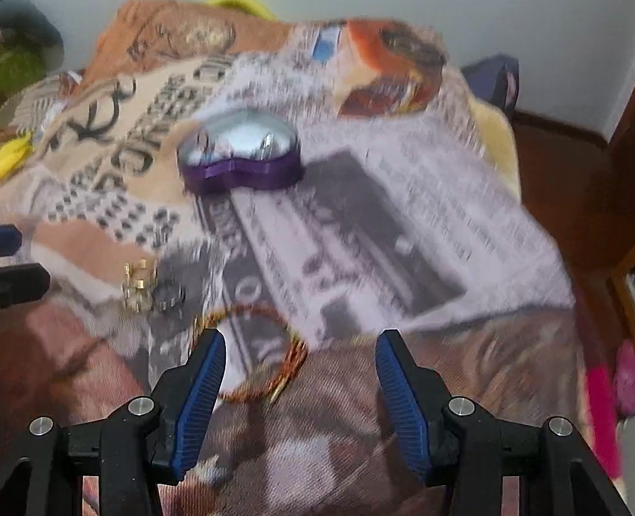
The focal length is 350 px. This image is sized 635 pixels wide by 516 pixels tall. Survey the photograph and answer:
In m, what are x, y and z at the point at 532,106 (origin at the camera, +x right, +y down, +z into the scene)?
(1.138, -0.777, 1.463)

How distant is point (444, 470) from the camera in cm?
6.3

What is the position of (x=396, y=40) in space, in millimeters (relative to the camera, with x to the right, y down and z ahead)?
(171, -449, 618)

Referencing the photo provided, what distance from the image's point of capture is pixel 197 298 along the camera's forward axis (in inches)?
7.95

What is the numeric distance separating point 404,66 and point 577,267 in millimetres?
965

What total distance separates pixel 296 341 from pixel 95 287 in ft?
0.46

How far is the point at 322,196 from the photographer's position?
10.40 inches

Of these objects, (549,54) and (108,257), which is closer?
(108,257)

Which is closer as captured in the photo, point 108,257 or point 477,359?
point 477,359

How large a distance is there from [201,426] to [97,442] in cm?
2.9

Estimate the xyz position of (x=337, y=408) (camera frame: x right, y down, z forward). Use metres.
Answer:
(0.010, 0.071, 0.156)

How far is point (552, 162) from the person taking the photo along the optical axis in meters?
1.38

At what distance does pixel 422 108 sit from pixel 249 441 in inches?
16.37

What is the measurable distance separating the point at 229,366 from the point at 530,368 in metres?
0.17

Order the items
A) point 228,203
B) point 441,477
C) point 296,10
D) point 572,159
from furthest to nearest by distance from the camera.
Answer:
point 572,159, point 296,10, point 228,203, point 441,477

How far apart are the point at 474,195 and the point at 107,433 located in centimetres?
29.1

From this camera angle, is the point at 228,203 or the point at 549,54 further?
the point at 549,54

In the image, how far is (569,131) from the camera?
5.044 feet

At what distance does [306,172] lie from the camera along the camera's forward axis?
0.943 ft

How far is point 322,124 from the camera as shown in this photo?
0.35 meters

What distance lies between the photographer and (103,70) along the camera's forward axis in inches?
20.12

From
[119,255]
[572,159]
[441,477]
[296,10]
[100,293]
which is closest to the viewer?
[441,477]

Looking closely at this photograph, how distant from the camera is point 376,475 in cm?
13.8
